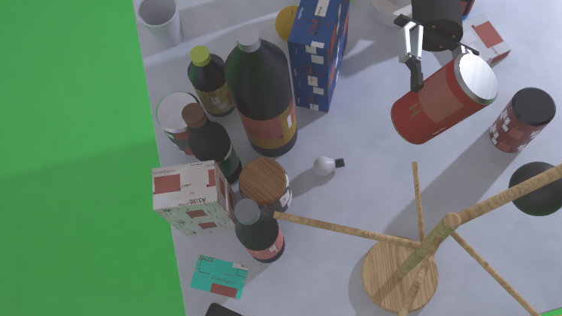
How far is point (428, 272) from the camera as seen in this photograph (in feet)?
2.622

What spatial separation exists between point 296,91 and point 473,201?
1.148 feet

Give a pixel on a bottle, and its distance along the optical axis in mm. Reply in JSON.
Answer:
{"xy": [210, 82], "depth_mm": 827}

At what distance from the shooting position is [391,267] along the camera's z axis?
0.807 metres

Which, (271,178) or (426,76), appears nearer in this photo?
(271,178)

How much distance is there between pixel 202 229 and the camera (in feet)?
2.747

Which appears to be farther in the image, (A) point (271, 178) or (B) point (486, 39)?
(B) point (486, 39)

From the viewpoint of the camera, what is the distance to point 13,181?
1646 mm

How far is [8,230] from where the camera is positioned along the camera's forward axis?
5.219 ft

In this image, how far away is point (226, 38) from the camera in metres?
0.997

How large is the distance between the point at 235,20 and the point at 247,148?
27.1 centimetres

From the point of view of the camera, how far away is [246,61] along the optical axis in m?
0.652

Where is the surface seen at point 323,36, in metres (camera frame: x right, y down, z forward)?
(0.061, -0.174, 0.734)

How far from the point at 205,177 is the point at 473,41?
552 mm

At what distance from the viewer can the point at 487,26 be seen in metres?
0.929

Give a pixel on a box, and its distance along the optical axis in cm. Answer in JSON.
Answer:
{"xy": [319, 37], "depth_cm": 73.4}

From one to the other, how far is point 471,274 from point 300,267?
0.273 metres

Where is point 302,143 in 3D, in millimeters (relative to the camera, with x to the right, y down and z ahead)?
(38, -26, 908)
